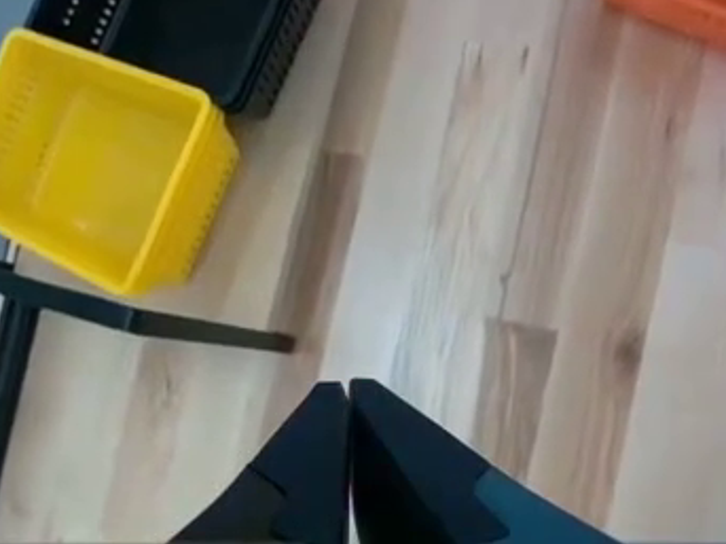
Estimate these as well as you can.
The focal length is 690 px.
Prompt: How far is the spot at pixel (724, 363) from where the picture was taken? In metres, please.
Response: 0.378 metres

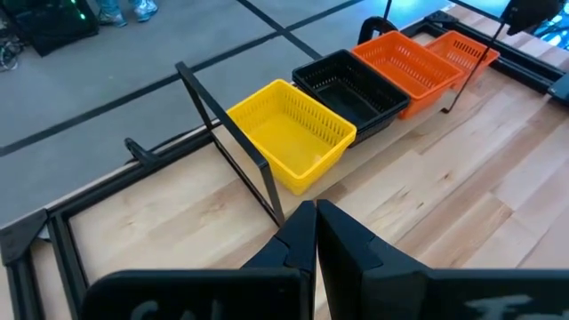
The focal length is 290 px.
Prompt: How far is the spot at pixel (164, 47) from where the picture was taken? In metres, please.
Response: 2.161 metres

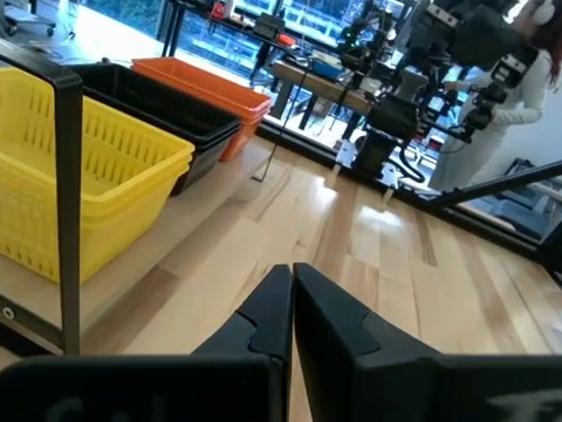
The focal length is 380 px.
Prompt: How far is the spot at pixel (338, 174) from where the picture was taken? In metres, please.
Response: 0.739 metres

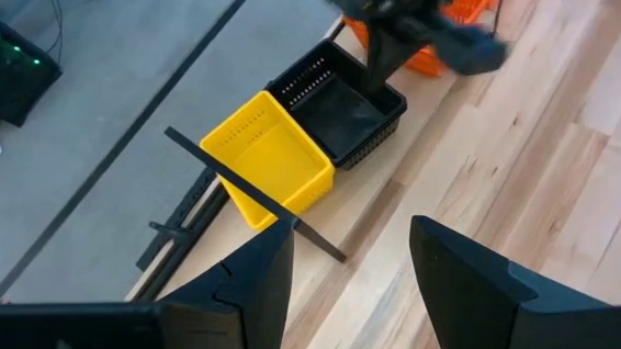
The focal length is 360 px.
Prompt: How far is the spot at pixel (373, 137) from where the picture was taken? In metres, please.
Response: 0.438 metres

